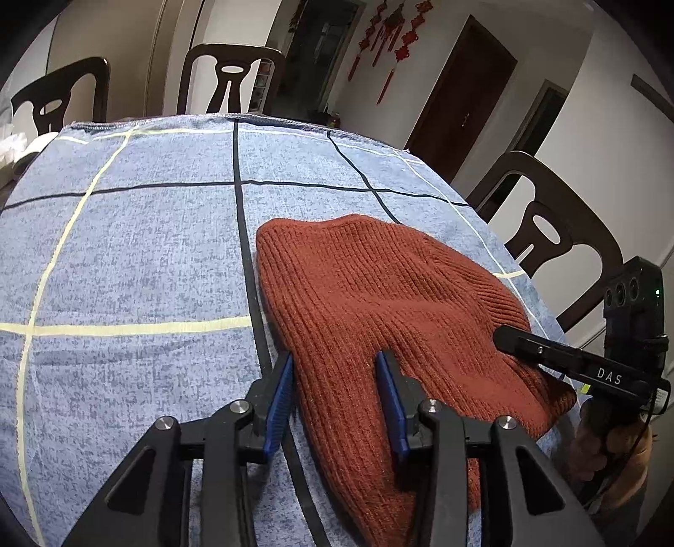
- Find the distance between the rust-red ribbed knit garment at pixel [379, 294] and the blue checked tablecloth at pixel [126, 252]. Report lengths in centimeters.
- ~17.9 centimeters
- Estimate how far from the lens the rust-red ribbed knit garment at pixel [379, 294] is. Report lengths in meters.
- That's 0.155 meters.
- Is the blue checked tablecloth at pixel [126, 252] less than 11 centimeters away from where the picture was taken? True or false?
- False.
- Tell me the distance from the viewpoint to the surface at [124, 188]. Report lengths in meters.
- 0.176 meters.
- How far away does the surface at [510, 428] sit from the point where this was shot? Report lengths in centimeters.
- Approximately 6.2 centimeters.
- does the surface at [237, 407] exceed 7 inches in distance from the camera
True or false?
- False.
